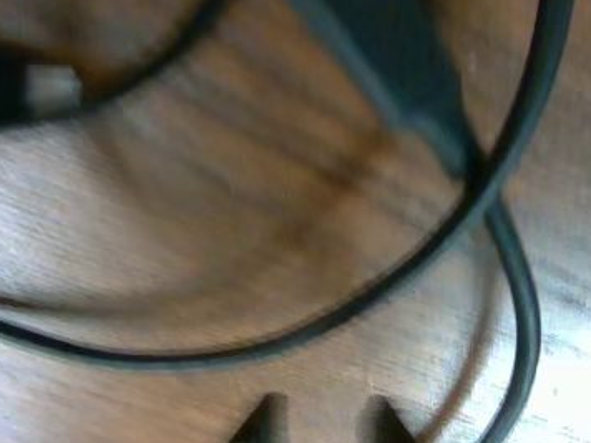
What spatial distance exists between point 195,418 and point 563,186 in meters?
0.094

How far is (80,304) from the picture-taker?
4.47 inches

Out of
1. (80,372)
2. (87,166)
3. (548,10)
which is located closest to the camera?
(548,10)

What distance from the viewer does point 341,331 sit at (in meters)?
0.110

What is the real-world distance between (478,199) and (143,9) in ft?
0.204

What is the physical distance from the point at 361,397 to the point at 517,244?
0.161ft

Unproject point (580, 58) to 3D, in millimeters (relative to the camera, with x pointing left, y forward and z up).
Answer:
(-45, 82, 26)

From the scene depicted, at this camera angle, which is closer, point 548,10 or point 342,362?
point 548,10

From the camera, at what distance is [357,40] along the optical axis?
7.4cm

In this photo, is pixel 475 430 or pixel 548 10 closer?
pixel 548 10

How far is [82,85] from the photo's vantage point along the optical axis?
0.303 feet

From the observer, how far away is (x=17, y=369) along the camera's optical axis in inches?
4.87

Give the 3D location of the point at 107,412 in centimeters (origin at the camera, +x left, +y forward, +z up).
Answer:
(4.3, 12.7, -4.4)

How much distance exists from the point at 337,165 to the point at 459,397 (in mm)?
60

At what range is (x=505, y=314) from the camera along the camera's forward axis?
0.343 feet

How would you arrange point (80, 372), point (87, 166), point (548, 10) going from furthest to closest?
point (80, 372), point (87, 166), point (548, 10)

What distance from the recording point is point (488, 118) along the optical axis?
3.44 inches

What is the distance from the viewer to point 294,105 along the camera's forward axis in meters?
0.090

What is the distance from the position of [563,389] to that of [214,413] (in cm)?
7.8

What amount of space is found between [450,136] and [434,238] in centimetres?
2.1

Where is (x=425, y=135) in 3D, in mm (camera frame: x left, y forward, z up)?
(-20, 82, 13)

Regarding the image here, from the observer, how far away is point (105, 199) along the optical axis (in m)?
0.102

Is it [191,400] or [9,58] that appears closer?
[9,58]
